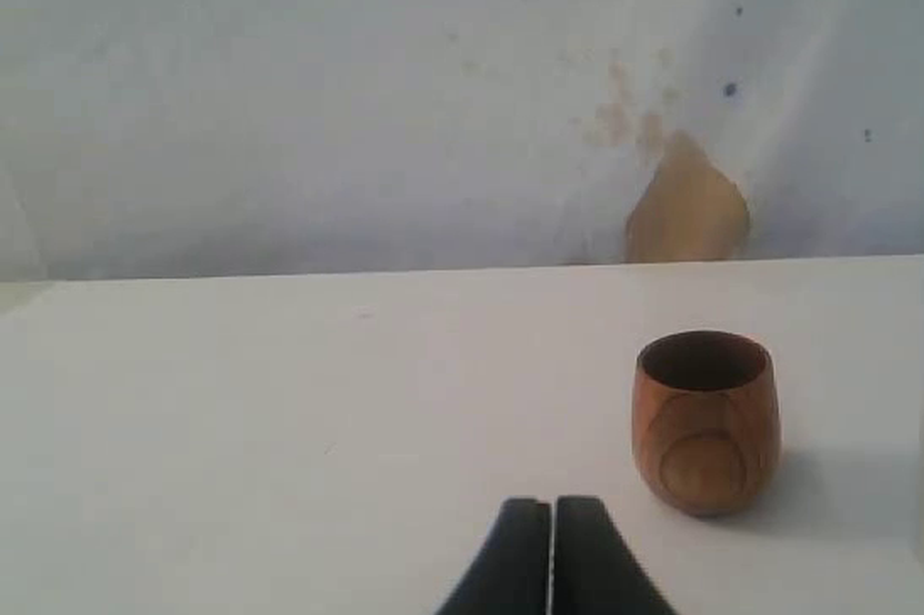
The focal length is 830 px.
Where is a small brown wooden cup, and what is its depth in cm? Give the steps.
Pixel: (703, 411)
Opposite edges: (706, 331), (706, 516)
Apparent size = 516 − 331 = 185 px
Physical size ≈ 9.5 cm
Distance from the camera = focal length × physical size ÷ apparent size = 830 × 9.5 ÷ 185 = 42.6 cm
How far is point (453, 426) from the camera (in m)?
0.519
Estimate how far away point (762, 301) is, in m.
0.651
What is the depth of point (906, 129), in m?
0.696
